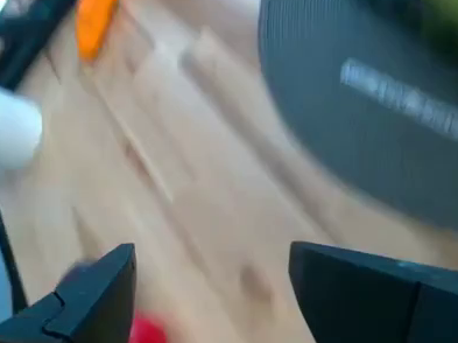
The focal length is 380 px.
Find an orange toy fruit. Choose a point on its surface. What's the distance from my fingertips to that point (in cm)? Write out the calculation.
Where the fingertips would meet: pixel (215, 258), depth ≈ 10.9 cm
Orange toy fruit: pixel (98, 13), depth ≈ 43.9 cm
Ahead = object depth − fingertip depth = 43.9 − 10.9 = 33.0 cm
Right of the fingertips ≈ -10.5 cm
Down from the fingertips ≈ -22.9 cm
Straight-line distance = √(ahead² + right² + down²) = √(33.0² + (-10.5)² + (-22.9)²) = 41.5 cm
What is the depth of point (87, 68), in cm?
46.3
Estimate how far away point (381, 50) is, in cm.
26.4
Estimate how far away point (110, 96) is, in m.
0.428
